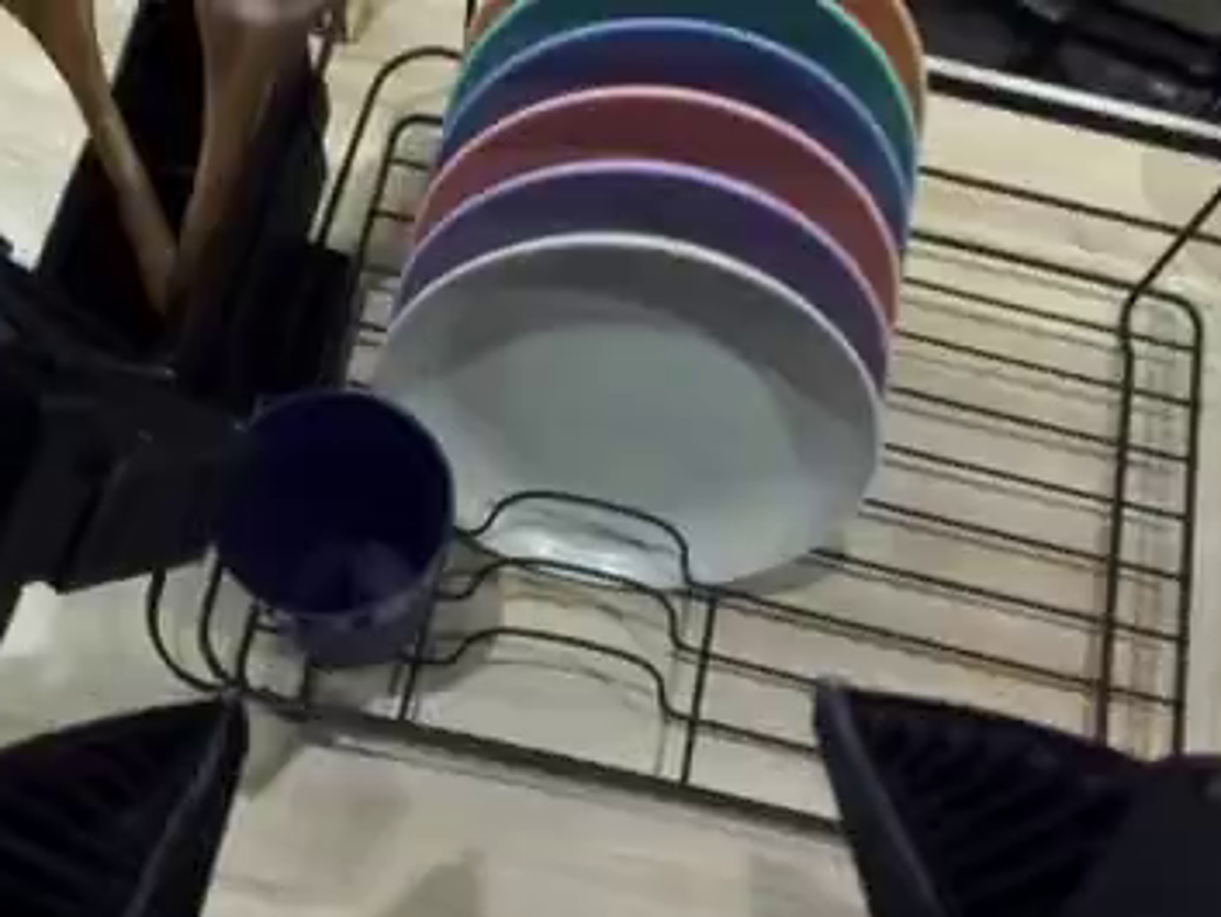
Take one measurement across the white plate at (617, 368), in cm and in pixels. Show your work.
Actual size ≈ 17.2 cm
Edges: (383, 353), (877, 459)
Apparent size = √((877 - 383)² + (459 - 353)²) = 505 px
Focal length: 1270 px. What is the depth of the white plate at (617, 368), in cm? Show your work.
Distance = focal length × actual size / apparent size = 1270 × 17.2 / 505 = 43.3 cm
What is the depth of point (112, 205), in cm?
43.0
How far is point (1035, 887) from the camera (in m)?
0.13
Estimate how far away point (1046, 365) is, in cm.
56.7
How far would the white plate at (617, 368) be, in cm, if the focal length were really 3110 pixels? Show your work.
Distance = focal length × actual size / apparent size = 3110 × 17.2 / 505 = 105.9 cm
